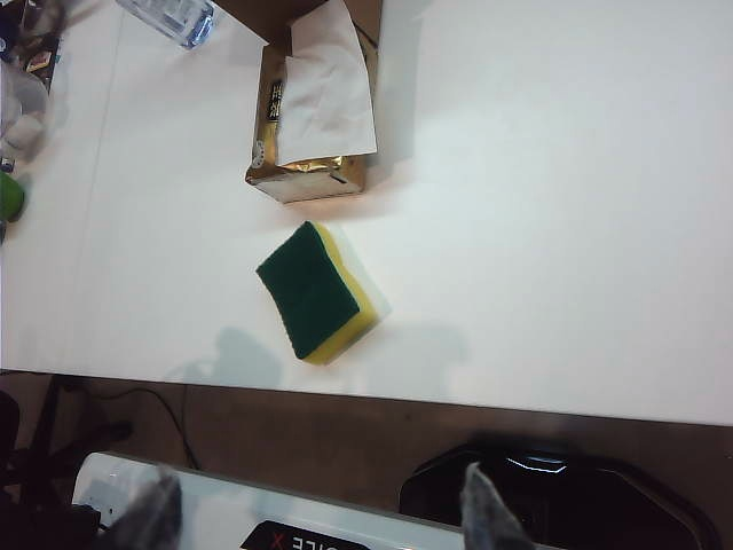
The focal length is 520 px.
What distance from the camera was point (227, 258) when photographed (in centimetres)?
54.2

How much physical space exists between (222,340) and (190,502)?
154 millimetres

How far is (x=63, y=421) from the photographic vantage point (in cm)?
203.5

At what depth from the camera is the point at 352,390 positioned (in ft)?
1.402

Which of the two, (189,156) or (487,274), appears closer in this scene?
(487,274)

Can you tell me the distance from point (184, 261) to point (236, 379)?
0.522 feet

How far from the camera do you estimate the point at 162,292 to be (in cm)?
58.9

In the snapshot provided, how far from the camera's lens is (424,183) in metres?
0.430

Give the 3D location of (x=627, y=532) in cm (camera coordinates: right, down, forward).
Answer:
(42.1, 42.9, 86.7)

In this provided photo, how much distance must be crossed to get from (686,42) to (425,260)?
0.748ft

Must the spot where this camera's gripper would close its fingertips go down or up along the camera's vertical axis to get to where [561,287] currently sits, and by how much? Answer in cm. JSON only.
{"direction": "up", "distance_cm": 2.8}

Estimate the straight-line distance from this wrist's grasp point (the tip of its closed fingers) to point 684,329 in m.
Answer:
0.290

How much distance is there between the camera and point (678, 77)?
0.341m

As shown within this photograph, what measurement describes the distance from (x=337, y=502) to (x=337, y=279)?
0.599ft

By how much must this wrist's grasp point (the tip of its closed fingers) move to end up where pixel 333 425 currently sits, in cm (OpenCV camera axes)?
(-9.3, 35.8, 125.6)

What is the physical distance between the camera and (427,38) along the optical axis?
458mm

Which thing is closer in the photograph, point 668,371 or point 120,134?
point 668,371

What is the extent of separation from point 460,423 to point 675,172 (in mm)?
931

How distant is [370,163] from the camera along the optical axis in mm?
465

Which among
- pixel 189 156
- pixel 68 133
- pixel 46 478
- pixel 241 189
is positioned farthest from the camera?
pixel 46 478

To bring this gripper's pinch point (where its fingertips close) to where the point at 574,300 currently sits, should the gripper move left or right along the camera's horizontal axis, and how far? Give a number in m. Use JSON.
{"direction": "right", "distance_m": 0.143}

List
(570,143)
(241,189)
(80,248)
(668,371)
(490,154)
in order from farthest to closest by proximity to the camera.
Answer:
(80,248) → (241,189) → (490,154) → (570,143) → (668,371)

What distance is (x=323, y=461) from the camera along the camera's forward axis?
134.6 cm

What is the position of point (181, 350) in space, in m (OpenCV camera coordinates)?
(-0.202, 0.081, 0.552)

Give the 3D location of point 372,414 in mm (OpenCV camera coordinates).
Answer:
(-1, 351, 1298)

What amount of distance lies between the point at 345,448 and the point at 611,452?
2.044ft

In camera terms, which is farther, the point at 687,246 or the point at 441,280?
the point at 441,280
